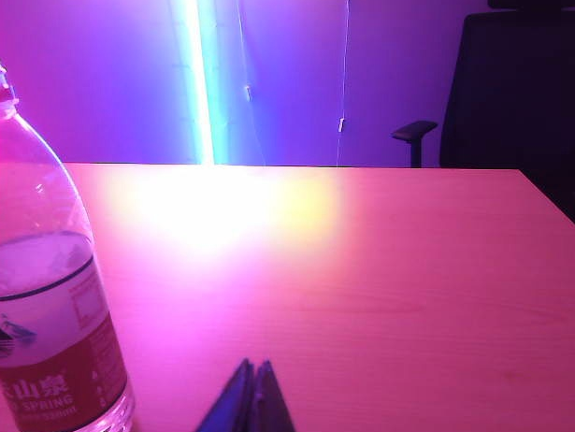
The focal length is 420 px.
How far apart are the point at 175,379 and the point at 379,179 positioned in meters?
0.46

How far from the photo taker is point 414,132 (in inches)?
55.40

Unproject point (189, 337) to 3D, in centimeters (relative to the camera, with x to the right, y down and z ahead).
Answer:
(-8.1, 10.1, 35.7)

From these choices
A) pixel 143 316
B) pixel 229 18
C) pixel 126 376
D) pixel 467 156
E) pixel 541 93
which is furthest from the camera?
pixel 229 18

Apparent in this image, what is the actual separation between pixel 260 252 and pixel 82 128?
1.84m

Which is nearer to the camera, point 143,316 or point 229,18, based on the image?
point 143,316

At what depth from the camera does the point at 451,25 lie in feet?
5.23

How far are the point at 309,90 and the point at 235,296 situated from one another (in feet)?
5.01

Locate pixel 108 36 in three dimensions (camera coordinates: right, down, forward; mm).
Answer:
(-750, -753, 1808)

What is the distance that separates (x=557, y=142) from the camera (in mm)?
1354

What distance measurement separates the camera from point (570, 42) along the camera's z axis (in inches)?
50.30

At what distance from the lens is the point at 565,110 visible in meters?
1.32

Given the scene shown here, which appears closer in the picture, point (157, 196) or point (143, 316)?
point (143, 316)

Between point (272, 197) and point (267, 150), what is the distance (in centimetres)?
135.3

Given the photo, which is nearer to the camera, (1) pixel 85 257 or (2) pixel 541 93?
(1) pixel 85 257

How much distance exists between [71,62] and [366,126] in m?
1.31

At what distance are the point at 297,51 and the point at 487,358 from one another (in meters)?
1.63

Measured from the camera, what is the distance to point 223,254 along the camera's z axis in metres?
0.48

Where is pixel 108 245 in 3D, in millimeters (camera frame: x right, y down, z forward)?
(-209, 34, 505)

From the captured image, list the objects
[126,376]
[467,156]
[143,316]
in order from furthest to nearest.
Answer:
[467,156], [143,316], [126,376]

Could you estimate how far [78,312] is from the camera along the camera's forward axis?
0.722ft

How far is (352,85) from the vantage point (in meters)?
1.76

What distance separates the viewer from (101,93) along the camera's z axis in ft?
6.28
